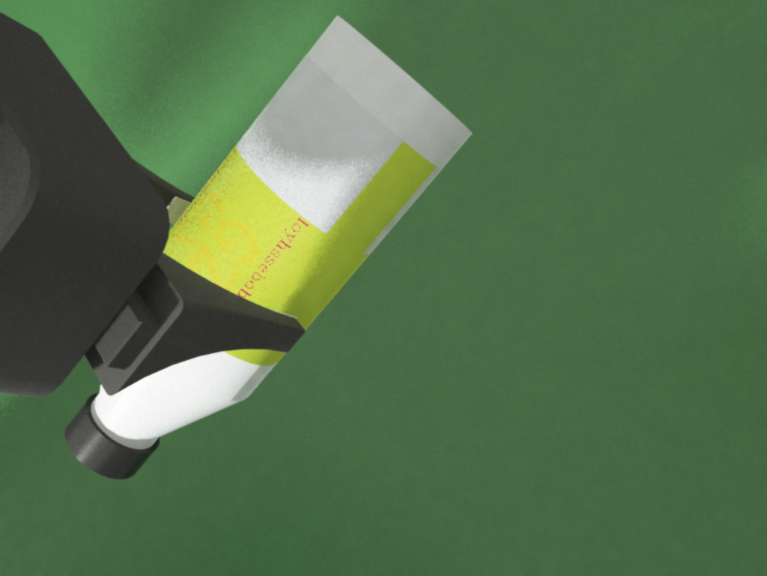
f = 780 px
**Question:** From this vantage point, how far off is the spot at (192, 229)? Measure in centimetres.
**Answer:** 24.2 centimeters

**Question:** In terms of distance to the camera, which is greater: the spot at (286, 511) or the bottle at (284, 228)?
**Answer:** the spot at (286, 511)

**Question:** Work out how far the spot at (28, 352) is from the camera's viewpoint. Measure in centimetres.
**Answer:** 16.3 centimeters

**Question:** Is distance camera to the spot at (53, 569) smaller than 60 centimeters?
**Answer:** no

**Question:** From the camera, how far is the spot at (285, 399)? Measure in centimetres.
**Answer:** 136.2 centimeters

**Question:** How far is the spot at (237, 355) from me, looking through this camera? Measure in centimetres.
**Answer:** 24.6 centimeters

